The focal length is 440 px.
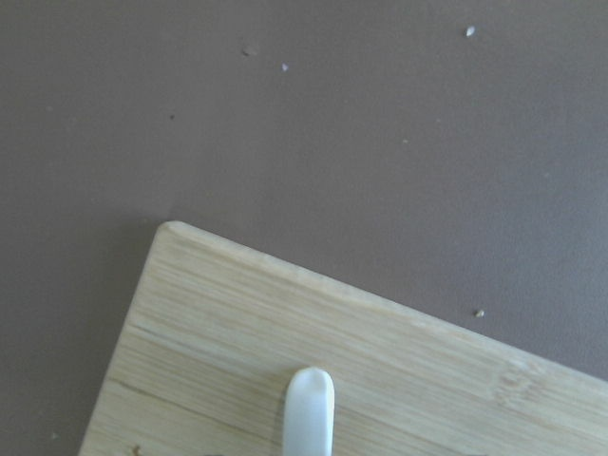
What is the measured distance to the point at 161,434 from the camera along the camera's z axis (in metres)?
0.168

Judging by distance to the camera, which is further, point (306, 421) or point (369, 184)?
point (369, 184)

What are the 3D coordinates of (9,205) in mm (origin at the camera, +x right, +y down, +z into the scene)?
(-125, -9, 184)

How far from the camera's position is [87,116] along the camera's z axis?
0.592 feet

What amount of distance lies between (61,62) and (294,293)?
13.4 centimetres

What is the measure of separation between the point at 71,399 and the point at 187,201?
0.325 ft

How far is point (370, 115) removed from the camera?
0.175 metres

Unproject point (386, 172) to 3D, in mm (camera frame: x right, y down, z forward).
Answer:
(32, -22, 176)

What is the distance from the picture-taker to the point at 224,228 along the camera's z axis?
0.591 feet

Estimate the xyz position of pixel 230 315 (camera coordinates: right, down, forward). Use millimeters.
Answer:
(-28, 33, 164)

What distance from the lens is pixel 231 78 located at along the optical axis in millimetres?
177

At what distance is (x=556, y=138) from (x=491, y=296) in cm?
6.7

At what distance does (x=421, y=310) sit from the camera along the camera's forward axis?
178 millimetres

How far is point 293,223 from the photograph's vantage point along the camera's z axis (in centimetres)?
17.9

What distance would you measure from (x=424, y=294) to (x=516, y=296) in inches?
1.44

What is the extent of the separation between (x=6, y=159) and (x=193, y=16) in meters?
0.098

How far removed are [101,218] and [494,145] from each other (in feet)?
0.532

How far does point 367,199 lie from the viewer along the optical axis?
0.177 m

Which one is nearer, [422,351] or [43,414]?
[422,351]

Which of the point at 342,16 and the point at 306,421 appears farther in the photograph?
the point at 342,16

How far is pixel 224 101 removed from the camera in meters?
0.177
